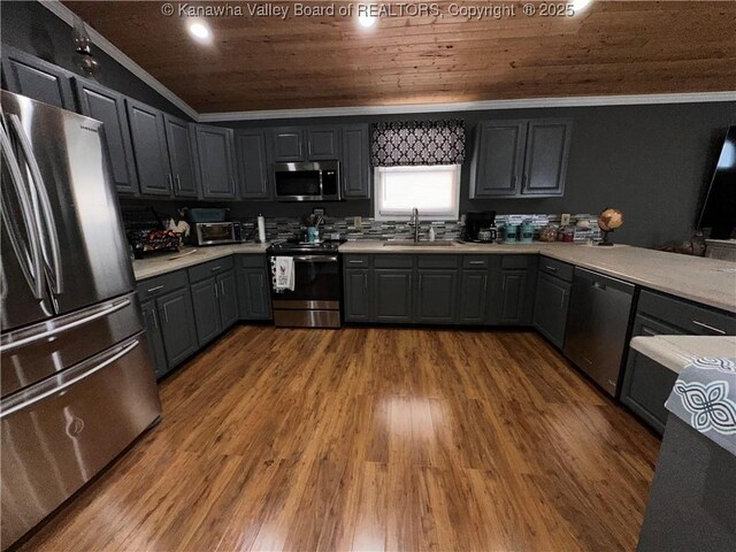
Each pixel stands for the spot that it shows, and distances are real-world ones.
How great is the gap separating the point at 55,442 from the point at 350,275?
7.70 ft

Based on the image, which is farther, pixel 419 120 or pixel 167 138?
pixel 419 120

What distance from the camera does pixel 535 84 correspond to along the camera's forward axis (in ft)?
9.68

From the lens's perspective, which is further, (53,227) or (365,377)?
(365,377)

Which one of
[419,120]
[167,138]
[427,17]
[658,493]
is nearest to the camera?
[658,493]

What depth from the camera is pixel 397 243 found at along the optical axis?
3.44 m

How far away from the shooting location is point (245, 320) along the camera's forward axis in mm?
3422

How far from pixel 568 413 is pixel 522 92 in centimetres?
314

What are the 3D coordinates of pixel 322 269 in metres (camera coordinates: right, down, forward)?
(-0.49, -0.07, 3.11)

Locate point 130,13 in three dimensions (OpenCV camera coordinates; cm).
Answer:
(-182, -201, 220)

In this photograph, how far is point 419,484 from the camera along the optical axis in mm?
1400

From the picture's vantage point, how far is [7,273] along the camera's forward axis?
109cm

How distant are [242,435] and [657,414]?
94.0 inches

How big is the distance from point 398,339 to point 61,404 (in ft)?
7.82

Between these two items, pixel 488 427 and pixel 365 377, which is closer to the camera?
pixel 488 427

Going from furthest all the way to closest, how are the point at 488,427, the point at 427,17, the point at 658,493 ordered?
1. the point at 427,17
2. the point at 488,427
3. the point at 658,493

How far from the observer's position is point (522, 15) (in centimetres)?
218

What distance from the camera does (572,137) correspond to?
10.6 ft

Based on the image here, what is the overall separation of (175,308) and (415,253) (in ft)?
7.33

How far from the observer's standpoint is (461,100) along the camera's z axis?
3.23 meters

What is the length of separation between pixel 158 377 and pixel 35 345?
115 cm

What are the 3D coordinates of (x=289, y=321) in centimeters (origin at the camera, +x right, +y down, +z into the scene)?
(-89, 52, 325)

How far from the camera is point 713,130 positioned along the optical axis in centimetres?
309
